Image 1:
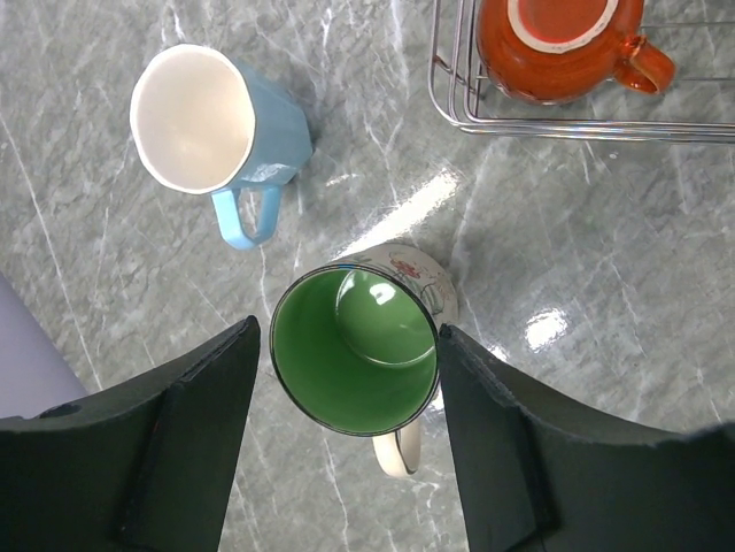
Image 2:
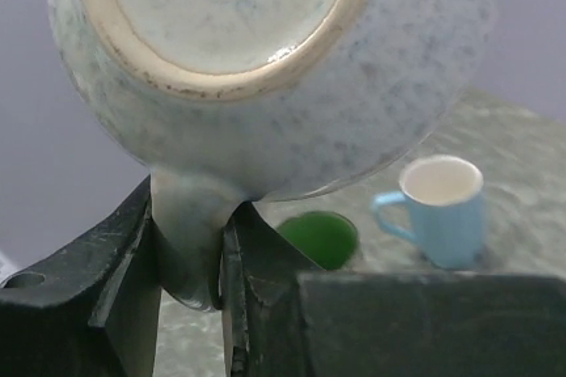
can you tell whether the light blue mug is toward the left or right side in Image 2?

Right.

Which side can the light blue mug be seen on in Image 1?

Left.

